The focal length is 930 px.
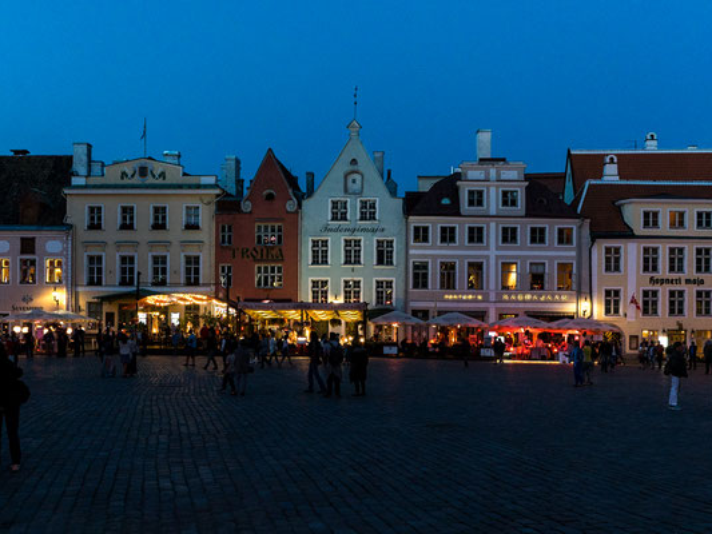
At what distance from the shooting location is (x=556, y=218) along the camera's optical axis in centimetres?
5411

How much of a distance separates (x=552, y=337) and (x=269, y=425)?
1540 inches

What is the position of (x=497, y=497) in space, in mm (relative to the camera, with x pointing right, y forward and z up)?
(1457, 9596, -2373)

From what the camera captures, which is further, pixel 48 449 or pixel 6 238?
pixel 6 238

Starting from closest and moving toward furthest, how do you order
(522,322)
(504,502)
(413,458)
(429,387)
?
(504,502)
(413,458)
(429,387)
(522,322)

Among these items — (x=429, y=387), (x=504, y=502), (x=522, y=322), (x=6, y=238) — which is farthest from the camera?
(x=6, y=238)

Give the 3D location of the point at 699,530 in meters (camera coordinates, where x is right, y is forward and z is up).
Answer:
(3.01, 8.18, -2.31)

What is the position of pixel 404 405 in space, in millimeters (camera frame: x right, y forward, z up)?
(1030, 19951, -2963)

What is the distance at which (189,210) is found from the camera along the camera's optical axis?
55.4 meters

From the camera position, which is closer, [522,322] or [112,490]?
[112,490]

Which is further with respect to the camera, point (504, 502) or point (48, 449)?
point (48, 449)

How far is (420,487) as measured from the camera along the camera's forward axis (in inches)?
397

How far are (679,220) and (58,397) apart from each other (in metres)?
42.4

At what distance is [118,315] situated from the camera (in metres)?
54.5

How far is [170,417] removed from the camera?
16900mm

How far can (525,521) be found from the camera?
8464 mm

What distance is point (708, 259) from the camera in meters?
54.3

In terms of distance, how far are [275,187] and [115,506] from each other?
4661cm

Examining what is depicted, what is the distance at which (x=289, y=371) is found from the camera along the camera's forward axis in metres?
33.2

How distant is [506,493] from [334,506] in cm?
195

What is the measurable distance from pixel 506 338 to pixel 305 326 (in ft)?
37.9

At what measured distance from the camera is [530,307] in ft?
177

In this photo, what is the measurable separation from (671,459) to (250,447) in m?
5.71
